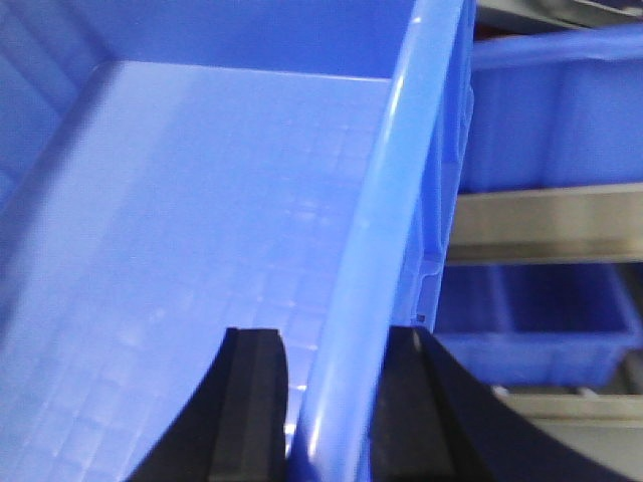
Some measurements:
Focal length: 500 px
Camera-to-blue bin at (x=202, y=220) range, in millimeters? Answer in JSON.
Answer:
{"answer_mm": 312}
Are the camera and the neighbour bin at (x=563, y=110) more than 800 mm apart? Answer in JSON.
Answer:
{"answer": false}
Guess how far point (x=234, y=192) is from the lens. Measure in millimeters. Answer in JSON.
Answer:
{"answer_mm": 320}
